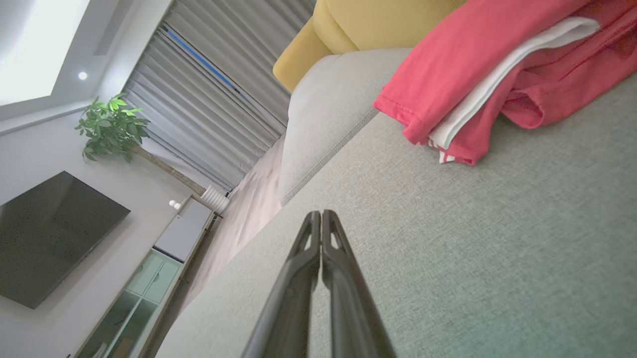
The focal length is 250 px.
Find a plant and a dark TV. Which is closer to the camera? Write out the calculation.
Plant: pixel (111, 124), depth ≈ 262.6 cm
Dark TV: pixel (45, 233), depth ≈ 184.0 cm
Comparison: 184.0 < 262.6
Closer to the camera: dark TV
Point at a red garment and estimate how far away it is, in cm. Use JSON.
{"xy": [497, 64], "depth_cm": 16.4}
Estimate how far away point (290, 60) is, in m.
2.456
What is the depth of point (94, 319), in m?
1.792
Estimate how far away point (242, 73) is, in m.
3.280
